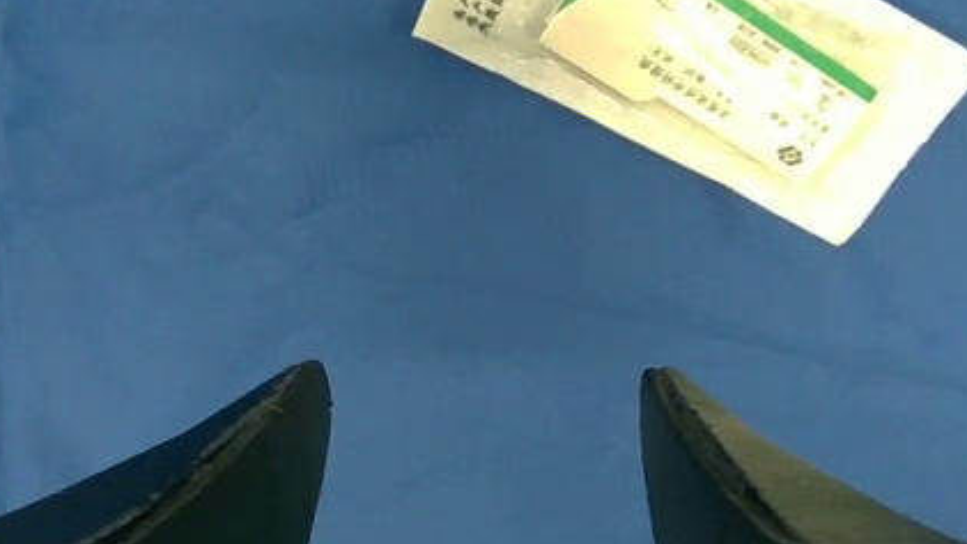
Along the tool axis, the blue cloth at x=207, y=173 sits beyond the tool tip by 10 centimetres.
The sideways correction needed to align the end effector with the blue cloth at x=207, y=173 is 8 centimetres to the left.
